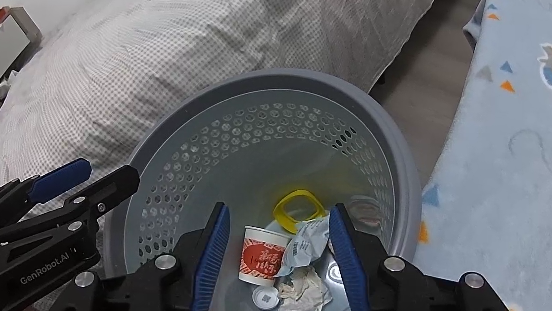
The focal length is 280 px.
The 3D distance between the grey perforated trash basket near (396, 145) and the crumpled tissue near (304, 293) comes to 0.260m.
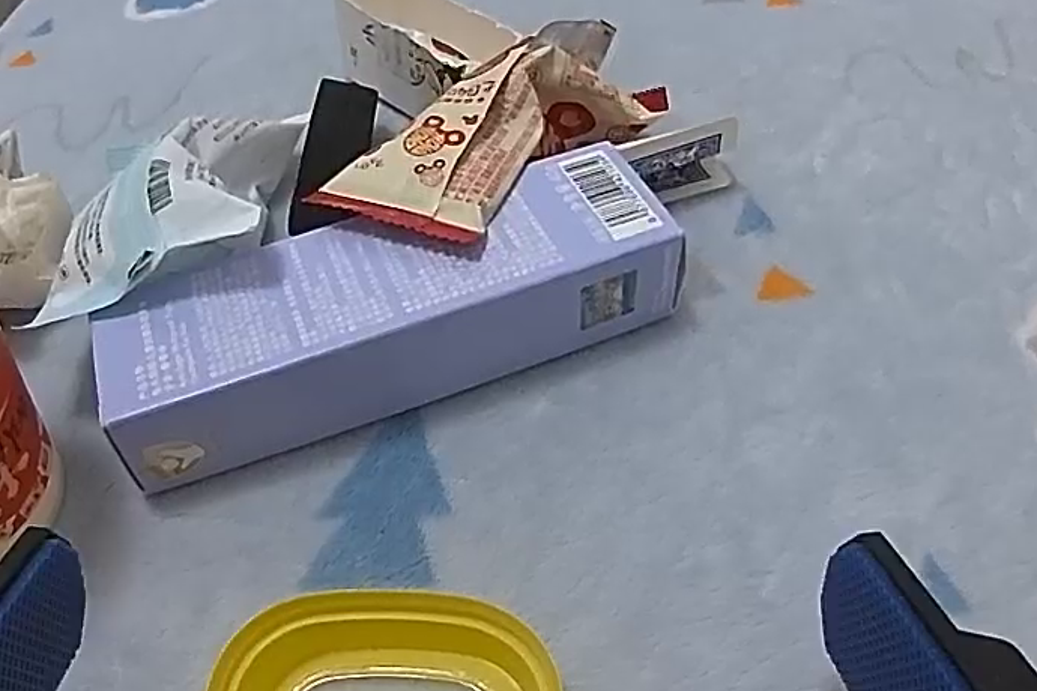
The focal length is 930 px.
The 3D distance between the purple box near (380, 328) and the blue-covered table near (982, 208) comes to 0.200m.
